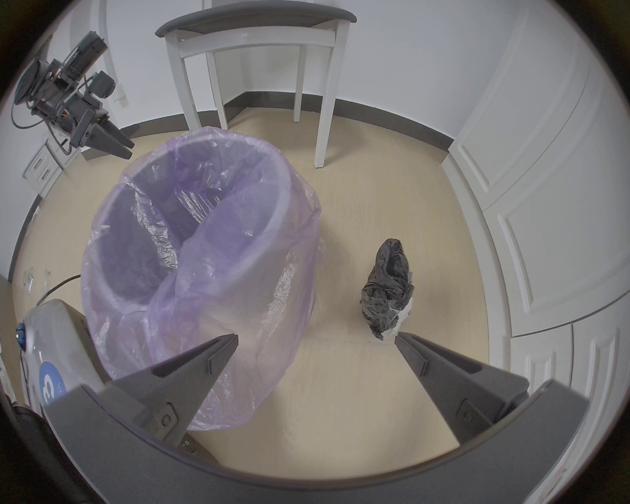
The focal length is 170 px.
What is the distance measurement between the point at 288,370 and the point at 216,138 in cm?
38.8

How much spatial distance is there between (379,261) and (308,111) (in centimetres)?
91.7

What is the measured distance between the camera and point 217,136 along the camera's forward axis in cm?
17.6

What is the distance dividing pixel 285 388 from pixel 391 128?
1.136 m

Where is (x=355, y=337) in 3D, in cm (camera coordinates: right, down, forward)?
(8.1, 17.1, 31.4)

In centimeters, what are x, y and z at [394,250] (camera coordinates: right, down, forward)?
(11.1, -0.2, 22.5)

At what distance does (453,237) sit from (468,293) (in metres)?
0.190

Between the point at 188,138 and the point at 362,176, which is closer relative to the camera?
the point at 188,138

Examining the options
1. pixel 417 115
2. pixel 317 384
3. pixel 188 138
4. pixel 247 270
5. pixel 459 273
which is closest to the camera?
pixel 247 270

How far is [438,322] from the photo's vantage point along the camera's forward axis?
1.118 feet

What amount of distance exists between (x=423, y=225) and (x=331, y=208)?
293 mm

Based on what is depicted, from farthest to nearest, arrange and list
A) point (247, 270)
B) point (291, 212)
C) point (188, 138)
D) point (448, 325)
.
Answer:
point (448, 325) > point (188, 138) > point (291, 212) > point (247, 270)

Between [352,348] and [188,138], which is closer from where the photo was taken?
[188,138]

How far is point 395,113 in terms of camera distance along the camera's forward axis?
26.35 inches

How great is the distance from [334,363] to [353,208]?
381mm

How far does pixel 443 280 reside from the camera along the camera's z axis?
0.392 meters

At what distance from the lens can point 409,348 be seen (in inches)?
3.00

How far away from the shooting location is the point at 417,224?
465mm

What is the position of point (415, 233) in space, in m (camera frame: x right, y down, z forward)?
(0.293, -0.055, 0.449)

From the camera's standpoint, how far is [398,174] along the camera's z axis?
1.852 feet

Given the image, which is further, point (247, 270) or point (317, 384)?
point (317, 384)

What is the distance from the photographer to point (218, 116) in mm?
544

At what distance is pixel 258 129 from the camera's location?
0.608 meters
